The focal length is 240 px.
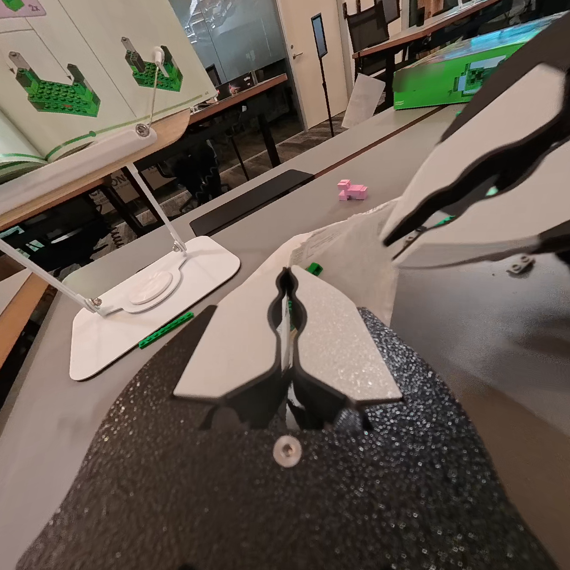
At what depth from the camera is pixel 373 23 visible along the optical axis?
2538mm

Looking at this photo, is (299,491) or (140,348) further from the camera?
(140,348)

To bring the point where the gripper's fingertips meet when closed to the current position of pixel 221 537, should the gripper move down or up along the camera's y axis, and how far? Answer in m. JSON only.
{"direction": "down", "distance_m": 0.050}

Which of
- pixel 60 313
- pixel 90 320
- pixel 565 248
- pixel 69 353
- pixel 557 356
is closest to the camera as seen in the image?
pixel 565 248

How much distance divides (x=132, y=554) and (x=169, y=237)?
501 mm

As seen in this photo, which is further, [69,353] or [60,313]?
[60,313]

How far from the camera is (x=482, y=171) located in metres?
0.112

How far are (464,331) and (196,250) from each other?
0.356 metres

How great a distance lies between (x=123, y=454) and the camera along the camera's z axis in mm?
52

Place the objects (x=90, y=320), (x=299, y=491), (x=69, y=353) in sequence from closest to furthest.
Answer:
(x=299, y=491) < (x=69, y=353) < (x=90, y=320)

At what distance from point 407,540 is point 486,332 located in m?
0.171

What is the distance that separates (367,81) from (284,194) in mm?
2662

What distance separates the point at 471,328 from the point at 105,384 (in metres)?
0.324

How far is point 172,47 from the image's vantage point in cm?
25.7

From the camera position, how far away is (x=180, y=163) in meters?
1.719

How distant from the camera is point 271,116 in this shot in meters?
3.655

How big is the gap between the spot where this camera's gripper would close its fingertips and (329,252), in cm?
3.3

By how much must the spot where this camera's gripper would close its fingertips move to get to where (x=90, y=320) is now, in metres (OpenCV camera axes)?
(-0.266, 0.058, 0.182)

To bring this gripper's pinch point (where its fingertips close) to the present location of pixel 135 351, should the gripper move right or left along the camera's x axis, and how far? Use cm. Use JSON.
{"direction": "left", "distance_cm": 16.3}

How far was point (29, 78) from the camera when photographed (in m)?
0.197

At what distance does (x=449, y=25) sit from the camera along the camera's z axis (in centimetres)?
185.9

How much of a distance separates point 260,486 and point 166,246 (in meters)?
0.467

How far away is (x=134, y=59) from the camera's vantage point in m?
0.239

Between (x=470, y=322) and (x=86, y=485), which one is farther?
(x=470, y=322)

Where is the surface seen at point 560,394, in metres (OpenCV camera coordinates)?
(0.148, 0.059, 0.129)

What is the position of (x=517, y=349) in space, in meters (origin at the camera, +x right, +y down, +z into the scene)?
(0.146, 0.040, 0.150)

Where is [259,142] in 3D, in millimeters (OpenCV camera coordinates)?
(-404, -2263, 3810)
